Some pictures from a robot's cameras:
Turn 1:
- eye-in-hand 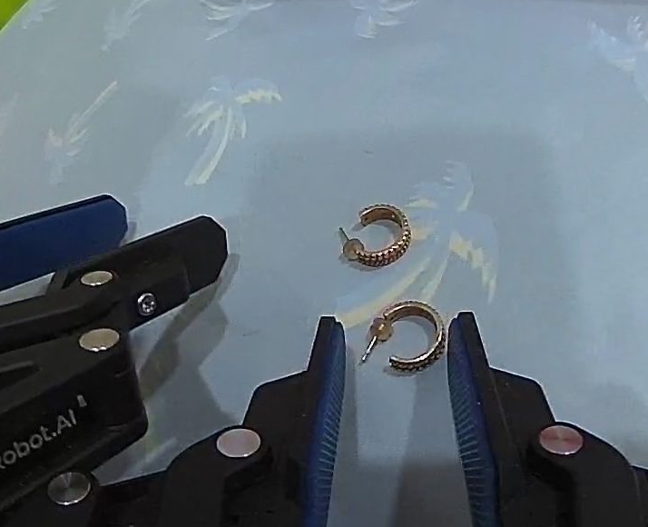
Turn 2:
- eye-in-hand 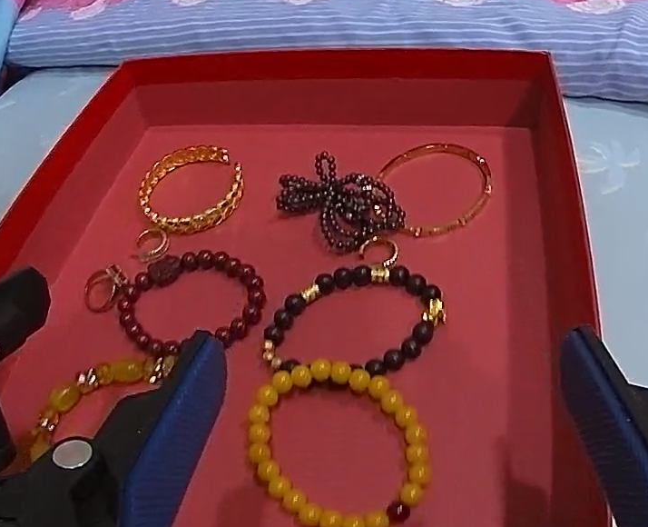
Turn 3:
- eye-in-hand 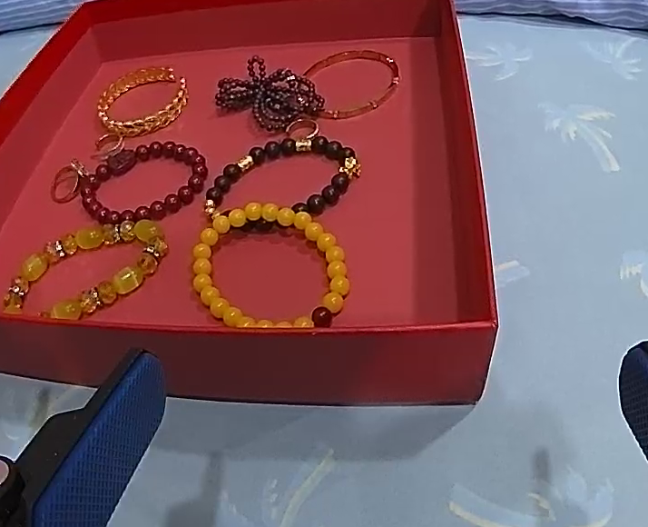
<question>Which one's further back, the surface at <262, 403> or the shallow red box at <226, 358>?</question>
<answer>surface at <262, 403></answer>
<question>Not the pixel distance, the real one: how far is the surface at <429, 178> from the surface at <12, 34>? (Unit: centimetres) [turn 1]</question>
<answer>32.8</answer>
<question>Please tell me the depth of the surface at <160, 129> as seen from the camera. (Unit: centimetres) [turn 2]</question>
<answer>33.2</answer>
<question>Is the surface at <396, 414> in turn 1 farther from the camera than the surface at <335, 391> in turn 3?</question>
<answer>nope</answer>
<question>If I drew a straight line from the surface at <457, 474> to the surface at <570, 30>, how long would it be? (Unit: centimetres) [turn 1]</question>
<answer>14.9</answer>
